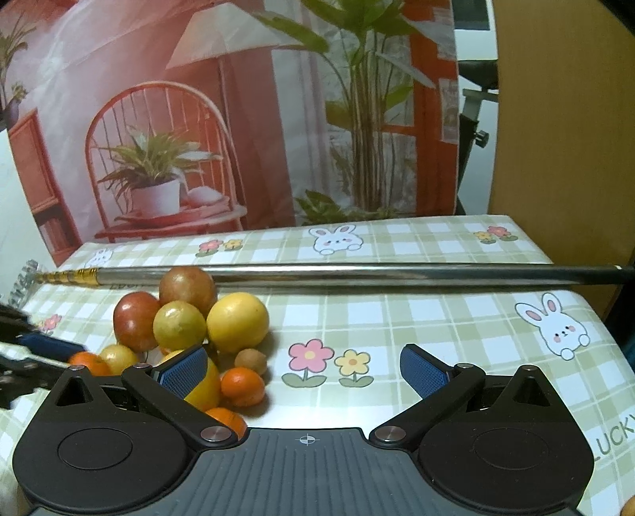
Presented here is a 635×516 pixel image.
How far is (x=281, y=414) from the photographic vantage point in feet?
0.716

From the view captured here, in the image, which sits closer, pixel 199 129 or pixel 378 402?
pixel 378 402

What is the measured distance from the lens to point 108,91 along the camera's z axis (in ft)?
1.548

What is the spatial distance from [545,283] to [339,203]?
0.471 m

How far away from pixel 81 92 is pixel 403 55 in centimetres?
74.2

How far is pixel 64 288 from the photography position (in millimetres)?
415

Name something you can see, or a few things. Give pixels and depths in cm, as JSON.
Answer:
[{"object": "long metal pole", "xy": [357, 274], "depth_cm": 31.7}, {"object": "checked tablecloth", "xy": [437, 317], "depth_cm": 27.7}, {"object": "printed backdrop", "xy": [238, 119], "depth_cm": 54.5}]

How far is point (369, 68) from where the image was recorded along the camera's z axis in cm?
47.0

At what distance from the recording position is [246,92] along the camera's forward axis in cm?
50.9

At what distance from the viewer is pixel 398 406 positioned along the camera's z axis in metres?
0.209

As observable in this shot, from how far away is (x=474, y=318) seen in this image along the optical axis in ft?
0.872

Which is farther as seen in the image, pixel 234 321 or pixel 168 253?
pixel 168 253

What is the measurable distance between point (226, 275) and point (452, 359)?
263mm

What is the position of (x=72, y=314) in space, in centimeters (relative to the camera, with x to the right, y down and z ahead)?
(-35.8, 5.7, 35.3)

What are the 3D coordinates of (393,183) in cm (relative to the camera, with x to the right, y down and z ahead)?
(19.7, -20.6, 61.0)

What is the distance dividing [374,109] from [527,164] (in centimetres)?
31.8

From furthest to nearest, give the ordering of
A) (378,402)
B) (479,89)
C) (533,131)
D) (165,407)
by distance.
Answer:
(479,89) → (533,131) → (378,402) → (165,407)

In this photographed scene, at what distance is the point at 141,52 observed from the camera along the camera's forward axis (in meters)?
0.429
